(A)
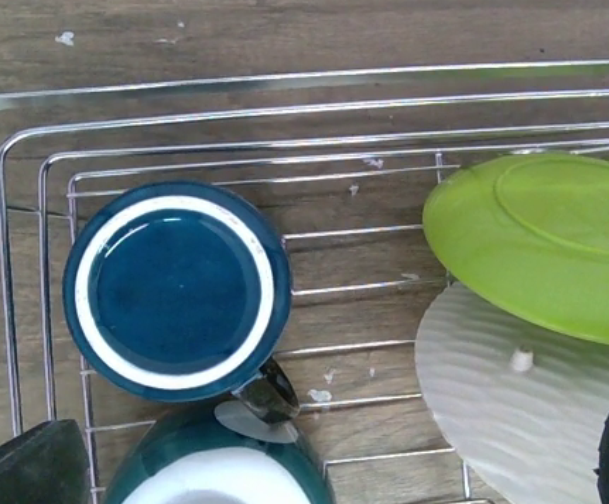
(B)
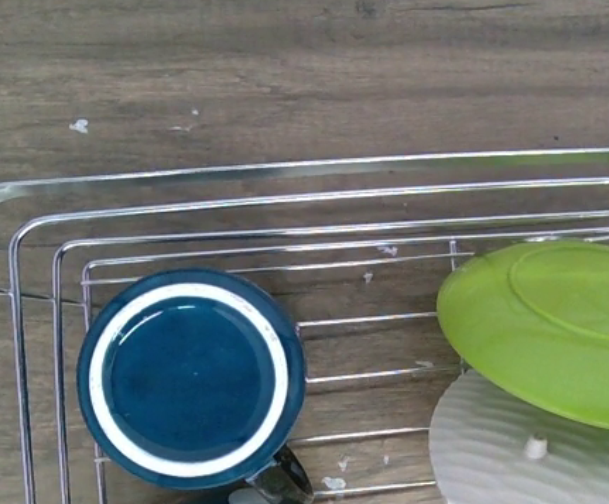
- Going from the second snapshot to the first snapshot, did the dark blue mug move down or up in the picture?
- up
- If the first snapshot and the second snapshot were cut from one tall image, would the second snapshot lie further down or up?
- up
